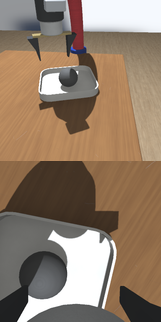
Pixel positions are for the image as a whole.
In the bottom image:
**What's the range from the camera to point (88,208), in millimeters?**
252 mm

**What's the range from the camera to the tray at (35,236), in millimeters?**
250 mm

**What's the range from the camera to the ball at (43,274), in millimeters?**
192 mm

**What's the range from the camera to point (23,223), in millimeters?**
246 mm

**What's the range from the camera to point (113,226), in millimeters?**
258 mm

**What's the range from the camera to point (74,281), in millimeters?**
263 mm

